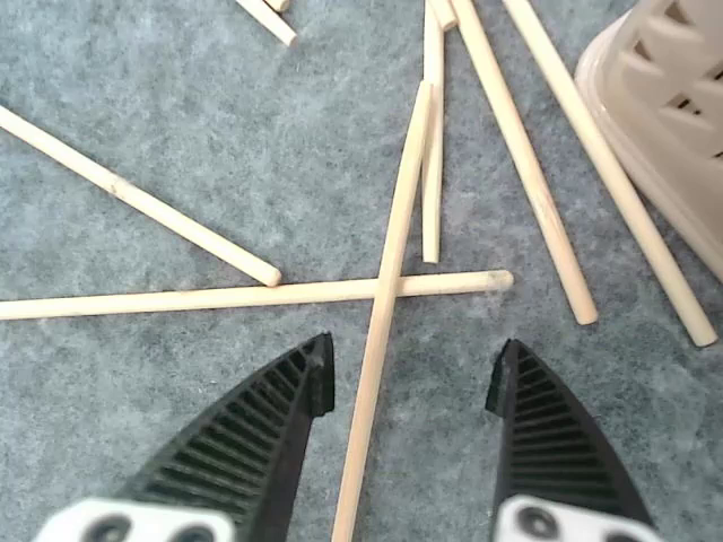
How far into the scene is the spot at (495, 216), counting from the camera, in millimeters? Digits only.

148

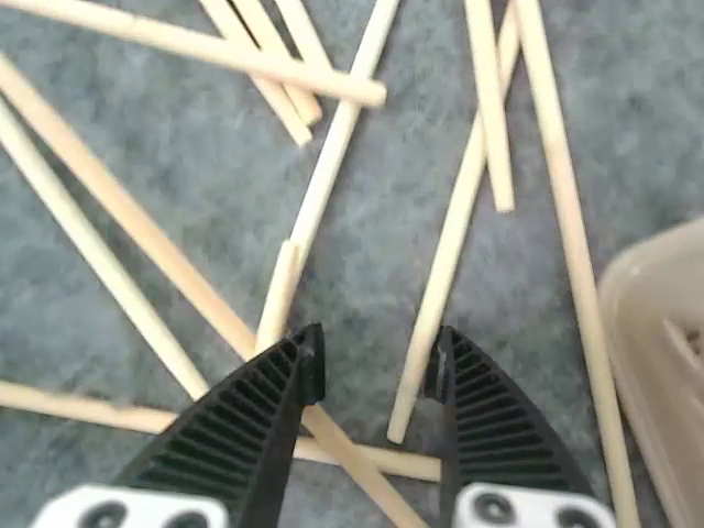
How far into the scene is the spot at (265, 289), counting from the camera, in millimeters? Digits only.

130

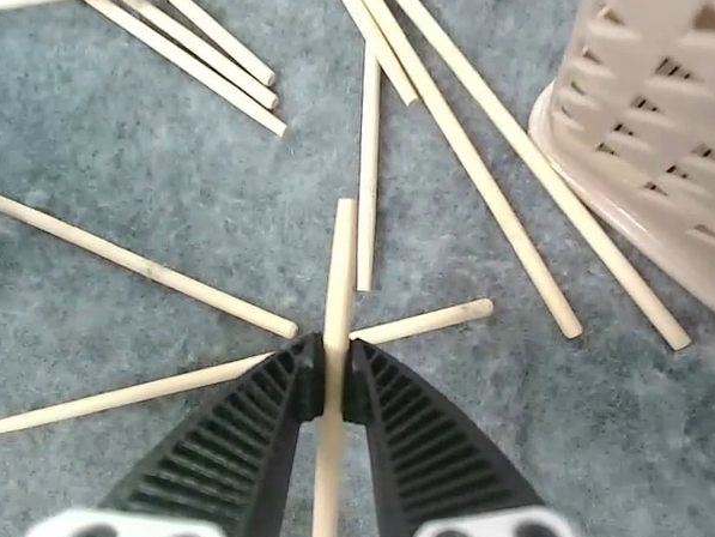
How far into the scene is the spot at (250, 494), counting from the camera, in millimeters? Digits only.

85

